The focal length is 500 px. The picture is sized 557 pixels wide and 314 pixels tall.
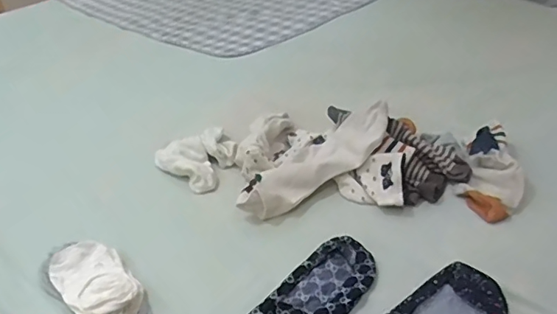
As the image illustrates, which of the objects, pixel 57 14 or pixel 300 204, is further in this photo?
pixel 57 14

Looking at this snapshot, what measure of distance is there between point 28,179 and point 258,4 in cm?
81.7

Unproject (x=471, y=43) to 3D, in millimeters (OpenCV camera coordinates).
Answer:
(524, -309, 1349)

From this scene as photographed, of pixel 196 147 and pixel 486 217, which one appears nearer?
pixel 486 217

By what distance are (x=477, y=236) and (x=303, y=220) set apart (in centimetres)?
20.5

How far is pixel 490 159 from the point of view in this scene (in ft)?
2.093

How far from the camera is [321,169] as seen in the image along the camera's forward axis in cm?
65.9

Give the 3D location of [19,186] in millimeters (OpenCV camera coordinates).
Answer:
(-397, 46, 761)

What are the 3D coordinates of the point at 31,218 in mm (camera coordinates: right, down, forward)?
(-345, 86, 692)

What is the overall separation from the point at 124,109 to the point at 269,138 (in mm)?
343

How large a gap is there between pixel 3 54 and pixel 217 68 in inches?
24.13

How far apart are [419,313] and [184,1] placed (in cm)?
123.9

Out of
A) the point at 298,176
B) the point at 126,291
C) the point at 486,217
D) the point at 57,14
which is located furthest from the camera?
the point at 57,14

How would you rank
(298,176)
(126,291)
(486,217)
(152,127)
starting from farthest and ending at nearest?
(152,127)
(298,176)
(486,217)
(126,291)

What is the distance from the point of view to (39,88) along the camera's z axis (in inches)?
41.62

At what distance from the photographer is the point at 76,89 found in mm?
1013

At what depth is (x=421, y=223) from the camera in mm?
597

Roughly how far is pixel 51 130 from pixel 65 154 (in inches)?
3.45

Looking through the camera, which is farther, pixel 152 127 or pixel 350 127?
pixel 152 127

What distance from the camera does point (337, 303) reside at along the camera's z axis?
1.618ft

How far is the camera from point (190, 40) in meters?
1.187

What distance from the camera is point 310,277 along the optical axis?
1.734 ft

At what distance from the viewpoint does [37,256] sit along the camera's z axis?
617mm
